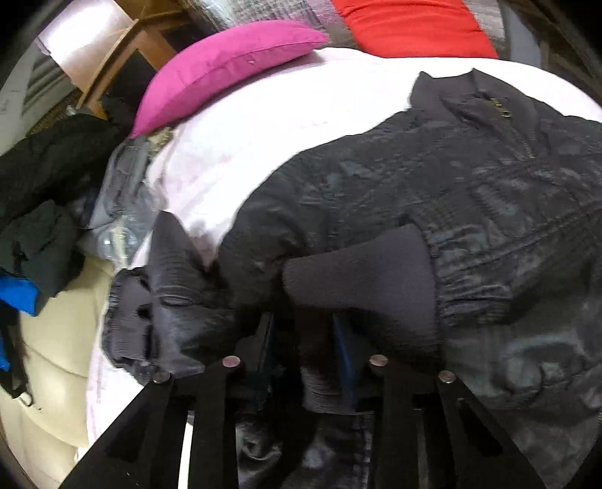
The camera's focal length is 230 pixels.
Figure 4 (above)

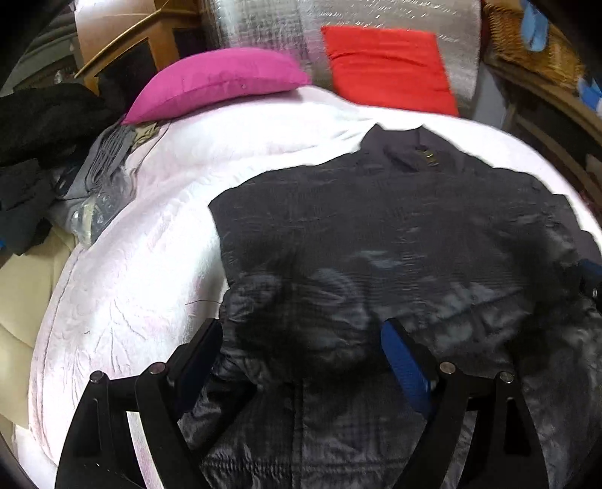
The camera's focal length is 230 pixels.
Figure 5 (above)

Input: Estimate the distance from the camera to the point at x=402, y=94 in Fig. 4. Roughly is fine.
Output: Roughly 25 cm
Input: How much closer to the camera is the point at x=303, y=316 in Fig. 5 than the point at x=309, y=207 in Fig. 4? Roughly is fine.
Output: 4 cm
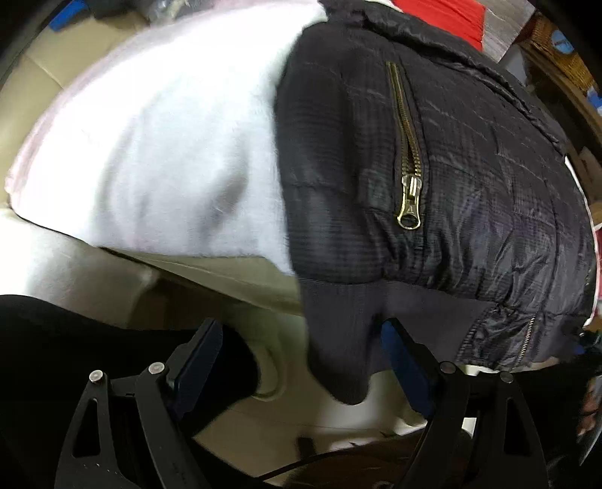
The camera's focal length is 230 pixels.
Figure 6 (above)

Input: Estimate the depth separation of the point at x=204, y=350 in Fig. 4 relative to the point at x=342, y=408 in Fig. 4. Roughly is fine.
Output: Roughly 2 cm
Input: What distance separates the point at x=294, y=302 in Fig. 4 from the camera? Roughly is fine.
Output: Roughly 13 cm
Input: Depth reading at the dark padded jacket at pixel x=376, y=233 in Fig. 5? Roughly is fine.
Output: Roughly 16 cm
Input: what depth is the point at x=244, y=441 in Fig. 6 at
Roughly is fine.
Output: Roughly 43 cm
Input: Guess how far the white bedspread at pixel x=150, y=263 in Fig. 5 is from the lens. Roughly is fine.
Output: Roughly 25 cm
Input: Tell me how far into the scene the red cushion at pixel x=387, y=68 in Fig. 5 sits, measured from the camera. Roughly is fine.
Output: Roughly 47 cm
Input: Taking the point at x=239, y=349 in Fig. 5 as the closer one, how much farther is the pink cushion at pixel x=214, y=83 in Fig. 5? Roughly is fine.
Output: Roughly 19 cm
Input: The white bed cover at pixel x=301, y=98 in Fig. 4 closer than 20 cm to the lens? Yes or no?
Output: No
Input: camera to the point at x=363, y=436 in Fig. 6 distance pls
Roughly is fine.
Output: Roughly 43 cm
